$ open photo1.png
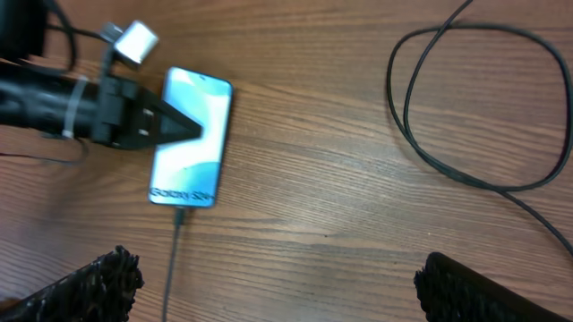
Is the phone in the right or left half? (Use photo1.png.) left
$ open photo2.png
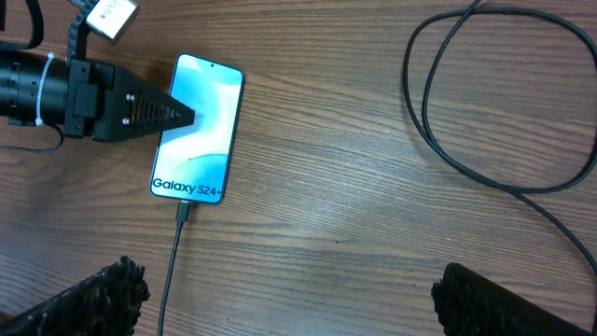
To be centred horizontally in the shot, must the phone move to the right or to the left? right
